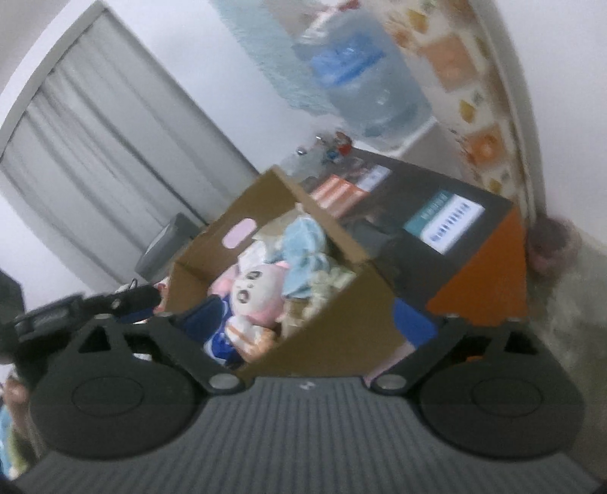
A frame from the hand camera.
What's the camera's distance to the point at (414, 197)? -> 18.5 inches.
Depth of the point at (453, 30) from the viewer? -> 13.2 inches.
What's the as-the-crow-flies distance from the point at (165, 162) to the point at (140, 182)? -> 12.5 inches.
